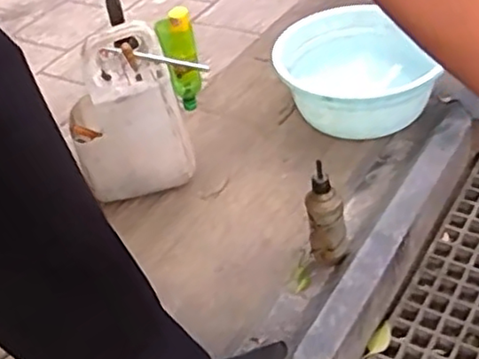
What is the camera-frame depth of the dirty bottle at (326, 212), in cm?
108.6
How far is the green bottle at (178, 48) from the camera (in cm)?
121.3
